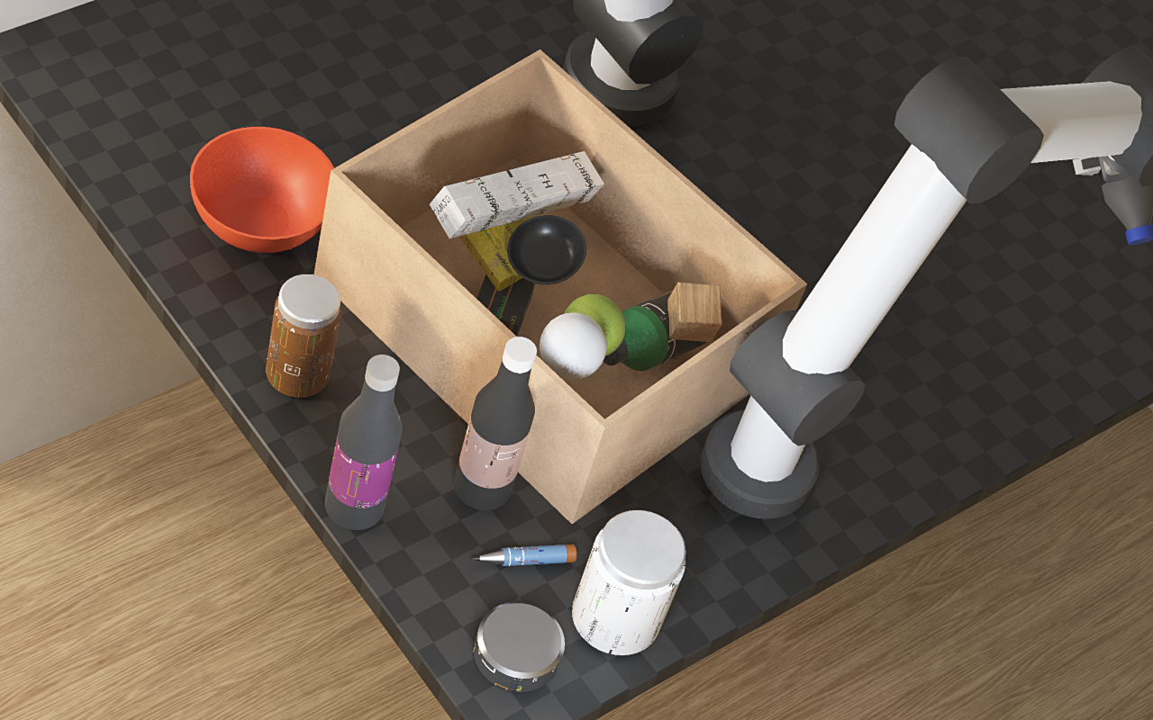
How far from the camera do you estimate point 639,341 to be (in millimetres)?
2519

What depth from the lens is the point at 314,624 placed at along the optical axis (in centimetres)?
333.8

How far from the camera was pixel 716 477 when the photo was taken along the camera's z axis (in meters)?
2.503

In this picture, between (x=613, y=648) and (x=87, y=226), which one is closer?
(x=613, y=648)

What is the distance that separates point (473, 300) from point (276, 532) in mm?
1103

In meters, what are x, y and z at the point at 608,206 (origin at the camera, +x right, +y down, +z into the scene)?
(0.035, -0.168, 2.669)

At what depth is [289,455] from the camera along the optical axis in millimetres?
2456

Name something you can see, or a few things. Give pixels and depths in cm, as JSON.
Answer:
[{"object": "cube", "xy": [694, 311], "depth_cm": 250.3}, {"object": "ball", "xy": [573, 346], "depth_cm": 239.2}]

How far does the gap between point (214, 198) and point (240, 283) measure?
0.108 meters

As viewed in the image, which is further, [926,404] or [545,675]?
[926,404]

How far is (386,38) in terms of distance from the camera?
9.299 ft

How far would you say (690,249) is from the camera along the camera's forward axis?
8.531 feet

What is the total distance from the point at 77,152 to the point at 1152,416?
1.915 metres

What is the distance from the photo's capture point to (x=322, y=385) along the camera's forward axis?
250.0cm

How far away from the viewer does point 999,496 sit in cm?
369.6

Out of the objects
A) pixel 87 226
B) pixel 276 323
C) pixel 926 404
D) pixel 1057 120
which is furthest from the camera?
pixel 87 226

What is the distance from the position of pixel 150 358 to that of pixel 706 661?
0.892 meters

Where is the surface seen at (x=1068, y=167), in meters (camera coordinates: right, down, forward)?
(0.590, -0.230, 2.917)
